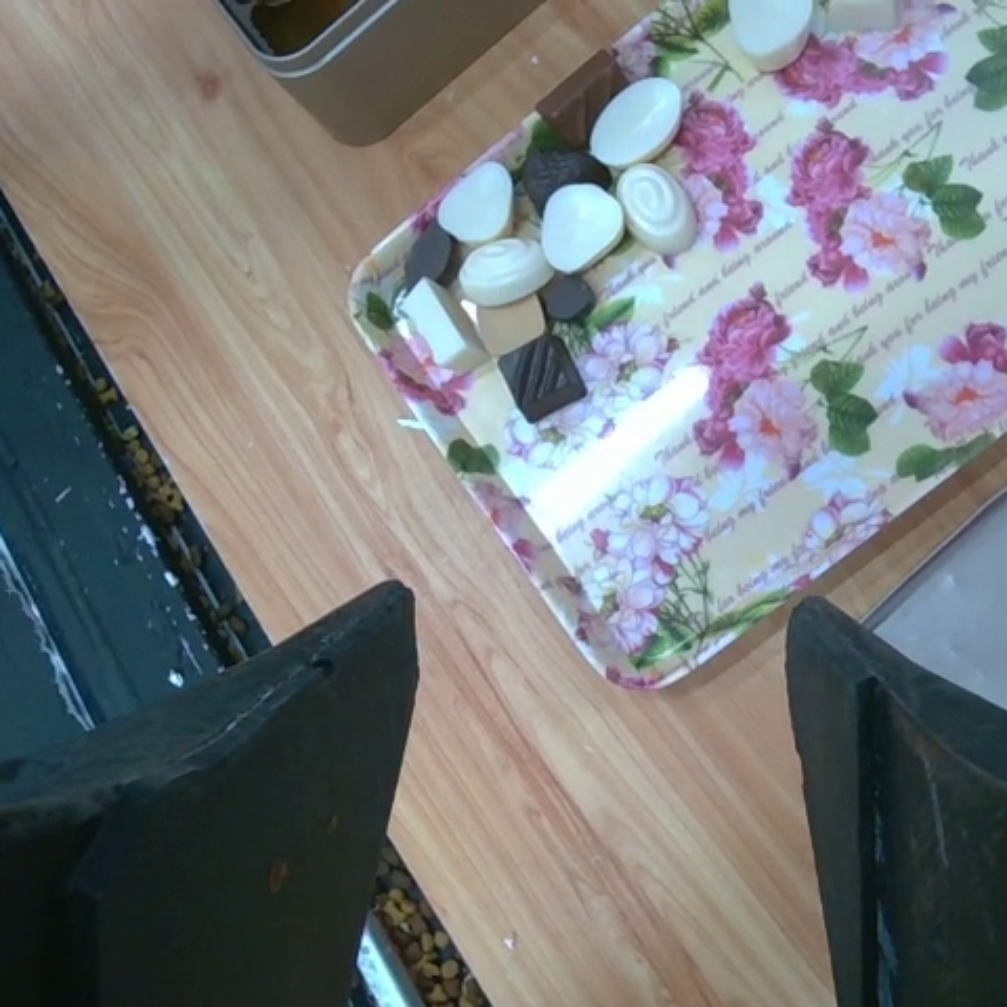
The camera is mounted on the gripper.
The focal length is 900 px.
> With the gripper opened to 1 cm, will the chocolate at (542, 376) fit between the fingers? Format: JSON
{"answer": false}
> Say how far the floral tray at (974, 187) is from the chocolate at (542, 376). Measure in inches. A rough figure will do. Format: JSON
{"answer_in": 7}
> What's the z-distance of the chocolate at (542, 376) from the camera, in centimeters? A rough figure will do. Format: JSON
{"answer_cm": 34}
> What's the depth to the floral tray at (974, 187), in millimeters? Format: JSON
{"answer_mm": 329}
